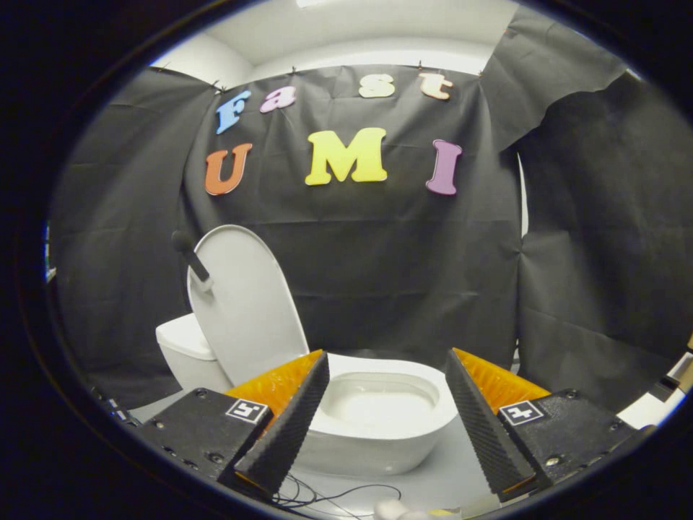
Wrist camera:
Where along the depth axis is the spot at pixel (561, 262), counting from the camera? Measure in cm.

47.1

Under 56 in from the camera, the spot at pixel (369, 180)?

Yes

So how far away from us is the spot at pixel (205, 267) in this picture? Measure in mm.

366

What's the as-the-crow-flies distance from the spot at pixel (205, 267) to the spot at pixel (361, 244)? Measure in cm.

69.7

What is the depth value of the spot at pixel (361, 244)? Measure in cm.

97.8

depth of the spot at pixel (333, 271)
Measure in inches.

40.3

